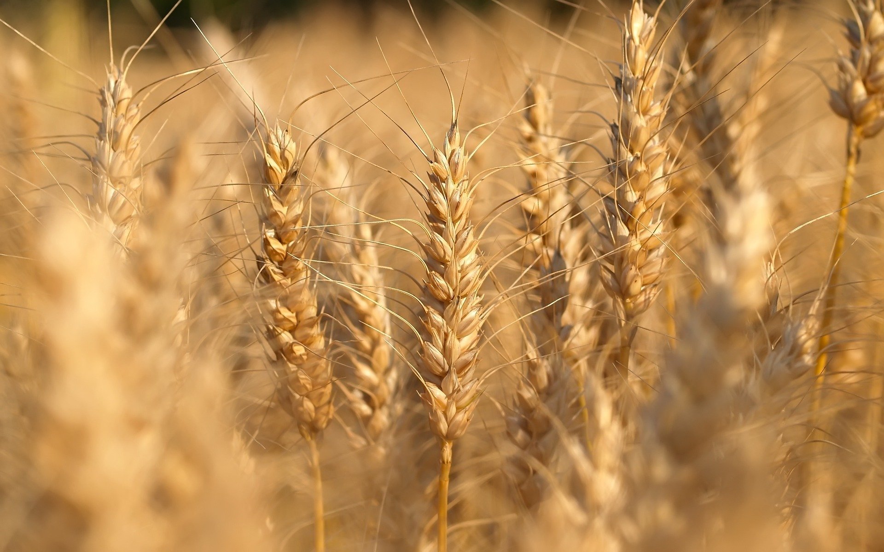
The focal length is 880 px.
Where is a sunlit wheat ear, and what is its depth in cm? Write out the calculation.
Position in the image: (293, 290)
Edge pixels: (271, 129), (309, 436)
Apparent span = sqrt((309 - 271)^2 + (436 - 129)^2) = 309 px
Real span ≈ 8.5 cm
Depth = focal length * real span / apparent span = 880 * 8.5 / 309 = 24.2 cm
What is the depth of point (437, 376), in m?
0.225
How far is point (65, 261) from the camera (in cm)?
15.5
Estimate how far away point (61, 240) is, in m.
0.155
